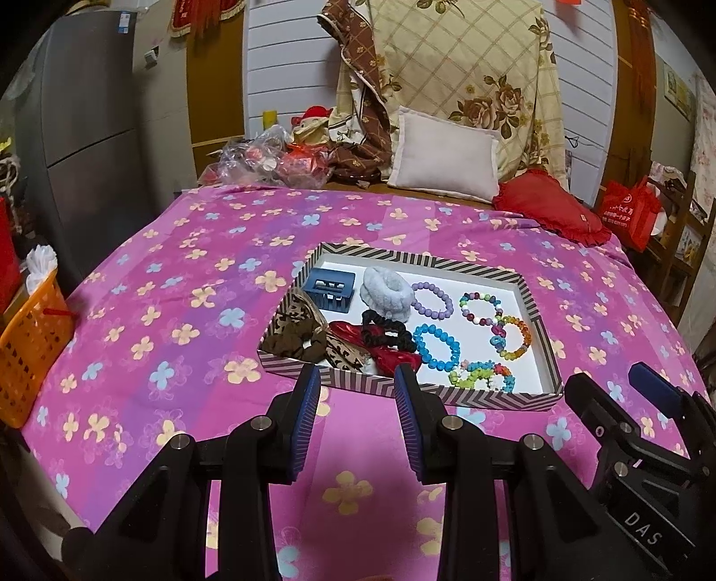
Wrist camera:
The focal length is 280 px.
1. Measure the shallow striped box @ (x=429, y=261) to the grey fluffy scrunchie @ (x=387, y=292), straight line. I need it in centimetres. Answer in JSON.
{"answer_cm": 12.9}
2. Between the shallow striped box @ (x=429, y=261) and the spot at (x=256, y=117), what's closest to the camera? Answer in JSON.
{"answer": "shallow striped box @ (x=429, y=261)"}
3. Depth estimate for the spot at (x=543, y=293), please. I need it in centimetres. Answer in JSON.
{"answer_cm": 41.3}
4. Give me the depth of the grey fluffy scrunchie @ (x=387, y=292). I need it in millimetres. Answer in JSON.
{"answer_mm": 318}
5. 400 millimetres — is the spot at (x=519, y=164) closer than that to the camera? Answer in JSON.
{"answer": false}
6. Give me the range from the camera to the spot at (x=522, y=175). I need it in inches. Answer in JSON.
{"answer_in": 31.6}
